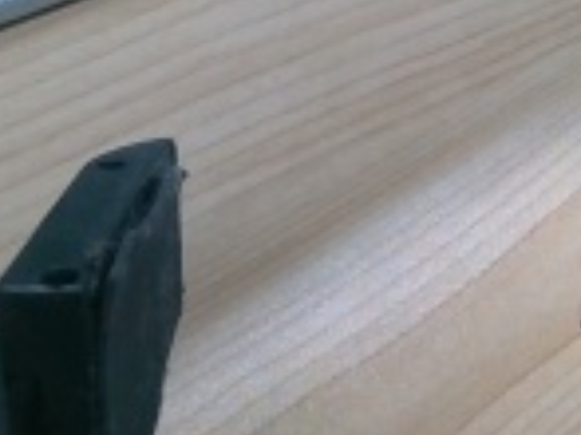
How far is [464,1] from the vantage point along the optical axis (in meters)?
0.215

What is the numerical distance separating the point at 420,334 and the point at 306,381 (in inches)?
0.96

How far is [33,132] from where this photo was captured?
17.2 cm

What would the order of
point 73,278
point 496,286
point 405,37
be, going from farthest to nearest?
point 405,37, point 496,286, point 73,278

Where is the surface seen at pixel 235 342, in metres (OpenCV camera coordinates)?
(-0.010, 0.022, 0.156)

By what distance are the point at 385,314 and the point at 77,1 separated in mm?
98

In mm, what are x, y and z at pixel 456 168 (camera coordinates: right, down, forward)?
(36, -11, 186)

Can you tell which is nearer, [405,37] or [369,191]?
[369,191]

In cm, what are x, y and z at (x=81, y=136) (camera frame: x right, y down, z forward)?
(-4.2, -1.7, 17.4)

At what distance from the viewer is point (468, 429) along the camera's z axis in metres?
0.155

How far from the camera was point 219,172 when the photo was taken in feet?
0.572

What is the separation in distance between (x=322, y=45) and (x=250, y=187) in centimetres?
4.4

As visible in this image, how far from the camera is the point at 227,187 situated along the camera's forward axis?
173 mm

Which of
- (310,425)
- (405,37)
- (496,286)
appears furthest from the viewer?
(405,37)

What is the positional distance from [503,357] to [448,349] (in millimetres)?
11

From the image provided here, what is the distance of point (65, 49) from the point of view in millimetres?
184

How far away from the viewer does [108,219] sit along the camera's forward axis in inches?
3.28

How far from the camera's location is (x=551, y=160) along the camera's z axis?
0.192m

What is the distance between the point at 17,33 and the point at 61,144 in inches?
1.23

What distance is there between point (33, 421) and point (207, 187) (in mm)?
100

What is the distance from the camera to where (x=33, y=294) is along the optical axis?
0.072 metres

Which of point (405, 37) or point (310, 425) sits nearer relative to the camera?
point (310, 425)
